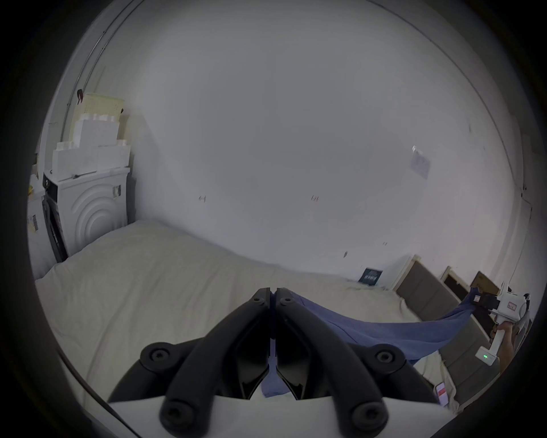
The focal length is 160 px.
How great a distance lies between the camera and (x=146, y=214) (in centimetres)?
98.6

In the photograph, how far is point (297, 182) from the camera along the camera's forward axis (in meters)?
0.873

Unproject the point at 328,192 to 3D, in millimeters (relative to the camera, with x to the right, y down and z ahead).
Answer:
(308, -154, 881)

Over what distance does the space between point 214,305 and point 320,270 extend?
731 millimetres

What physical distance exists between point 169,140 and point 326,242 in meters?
1.204

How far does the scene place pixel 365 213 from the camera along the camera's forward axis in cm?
90.5

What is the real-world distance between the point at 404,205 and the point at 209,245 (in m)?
1.325

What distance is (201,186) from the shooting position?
0.905 meters

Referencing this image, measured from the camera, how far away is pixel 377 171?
0.821 metres

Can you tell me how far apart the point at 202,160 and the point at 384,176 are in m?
1.108

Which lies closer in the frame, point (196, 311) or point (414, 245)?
point (196, 311)

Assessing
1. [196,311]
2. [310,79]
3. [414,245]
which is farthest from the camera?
[414,245]

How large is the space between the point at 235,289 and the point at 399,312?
1.026 metres

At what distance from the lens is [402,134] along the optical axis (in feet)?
2.385

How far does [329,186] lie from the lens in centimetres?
87.0

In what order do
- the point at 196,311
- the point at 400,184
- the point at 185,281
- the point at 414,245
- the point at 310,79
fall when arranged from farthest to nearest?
the point at 414,245 → the point at 400,184 → the point at 310,79 → the point at 185,281 → the point at 196,311

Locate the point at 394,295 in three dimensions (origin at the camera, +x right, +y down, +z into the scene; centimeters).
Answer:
(89.6, 56.7, 89.9)

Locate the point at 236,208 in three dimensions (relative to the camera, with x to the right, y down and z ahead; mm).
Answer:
(-221, -66, 935)

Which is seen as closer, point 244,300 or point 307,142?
point 244,300

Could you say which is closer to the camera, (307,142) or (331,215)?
(307,142)

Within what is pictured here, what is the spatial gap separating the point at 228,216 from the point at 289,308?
3.018 ft

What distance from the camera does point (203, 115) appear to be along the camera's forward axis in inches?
30.24

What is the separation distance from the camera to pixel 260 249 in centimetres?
100.5
